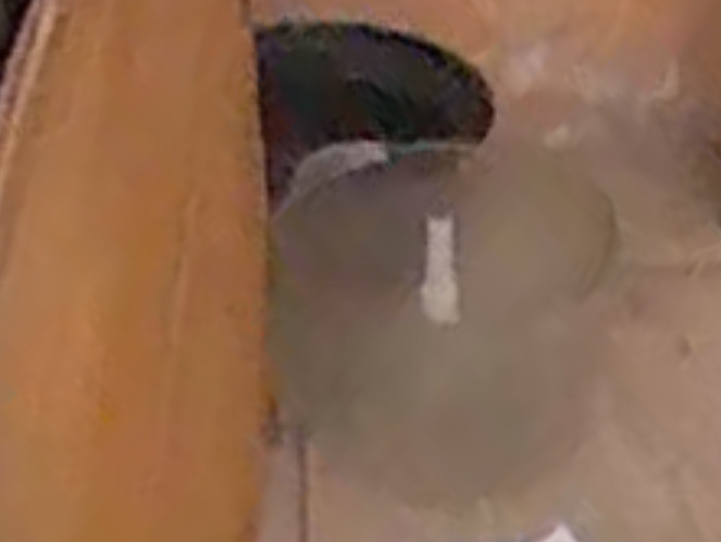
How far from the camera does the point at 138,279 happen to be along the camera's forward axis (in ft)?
3.249

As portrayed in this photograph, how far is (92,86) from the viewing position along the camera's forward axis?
87.2 centimetres

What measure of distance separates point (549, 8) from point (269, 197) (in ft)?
1.127

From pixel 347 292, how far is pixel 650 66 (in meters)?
0.354

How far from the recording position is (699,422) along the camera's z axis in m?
1.342

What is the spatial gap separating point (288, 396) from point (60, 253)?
1.280 feet

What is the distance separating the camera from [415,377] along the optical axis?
51.09 inches

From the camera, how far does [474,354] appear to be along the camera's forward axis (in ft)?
4.338

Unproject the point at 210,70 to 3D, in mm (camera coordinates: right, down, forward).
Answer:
(-84, -113, 1095)

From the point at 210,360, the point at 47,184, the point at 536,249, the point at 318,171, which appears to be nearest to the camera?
the point at 47,184

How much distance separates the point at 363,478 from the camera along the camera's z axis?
125.0 cm

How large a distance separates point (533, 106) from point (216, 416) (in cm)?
44.1

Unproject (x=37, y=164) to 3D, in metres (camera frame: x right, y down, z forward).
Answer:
(-0.132, -0.044, 0.809)

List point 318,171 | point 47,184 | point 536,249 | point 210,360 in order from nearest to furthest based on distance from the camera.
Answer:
point 47,184, point 210,360, point 318,171, point 536,249

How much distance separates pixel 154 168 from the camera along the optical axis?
3.290 ft

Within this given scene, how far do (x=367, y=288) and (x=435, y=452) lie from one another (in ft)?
0.379

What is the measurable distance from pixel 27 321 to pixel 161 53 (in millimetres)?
227

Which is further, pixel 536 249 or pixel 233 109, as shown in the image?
pixel 536 249

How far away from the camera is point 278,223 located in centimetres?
125.0

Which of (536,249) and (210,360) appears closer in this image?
(210,360)

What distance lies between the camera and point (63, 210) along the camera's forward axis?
862 mm

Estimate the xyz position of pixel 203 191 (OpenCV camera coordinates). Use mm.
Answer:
(-86, -44, 1085)
